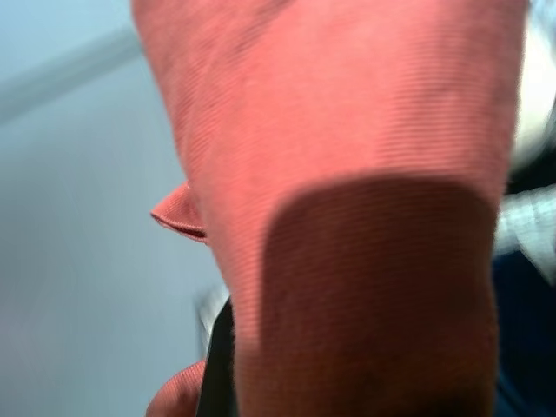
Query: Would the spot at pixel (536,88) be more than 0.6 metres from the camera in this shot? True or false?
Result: False.
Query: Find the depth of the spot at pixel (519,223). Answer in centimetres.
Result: Its depth is about 26.9 centimetres.
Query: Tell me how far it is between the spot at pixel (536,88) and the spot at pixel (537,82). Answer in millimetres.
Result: Looks like 4 millimetres.
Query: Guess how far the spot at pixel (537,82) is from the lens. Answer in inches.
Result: The depth is 9.5 inches.
